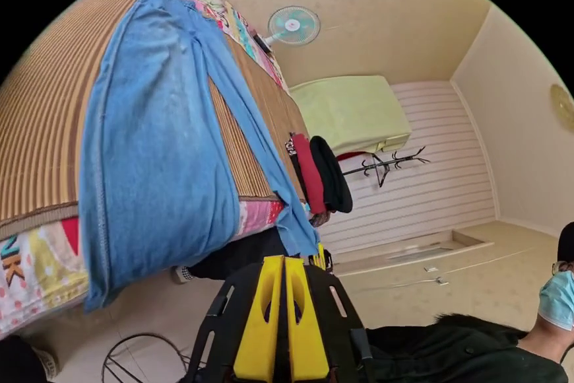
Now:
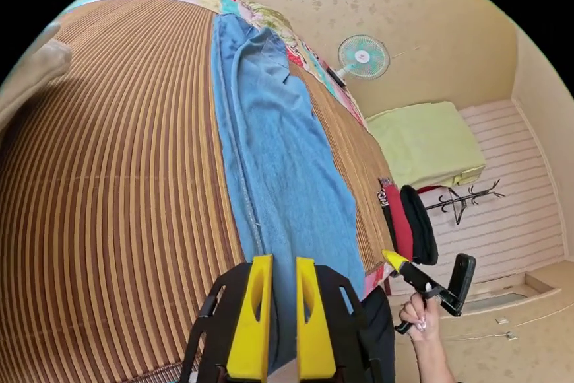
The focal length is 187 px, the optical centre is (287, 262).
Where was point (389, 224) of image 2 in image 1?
[297, 171]
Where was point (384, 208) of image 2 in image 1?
[292, 156]
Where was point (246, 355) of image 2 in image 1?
moved
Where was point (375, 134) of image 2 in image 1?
[300, 102]
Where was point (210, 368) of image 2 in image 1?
on the gripper
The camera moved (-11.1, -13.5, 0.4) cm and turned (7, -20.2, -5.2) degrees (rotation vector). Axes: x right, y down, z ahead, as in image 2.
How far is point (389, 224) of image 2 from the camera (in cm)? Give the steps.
Same point in image 1: (297, 171)
Lens distortion: too large to triangulate
Estimated depth ≈ 85.3 cm
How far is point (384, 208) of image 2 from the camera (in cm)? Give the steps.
Same point in image 1: (292, 156)
Lens distortion: too large to triangulate
Estimated depth ≈ 85.1 cm
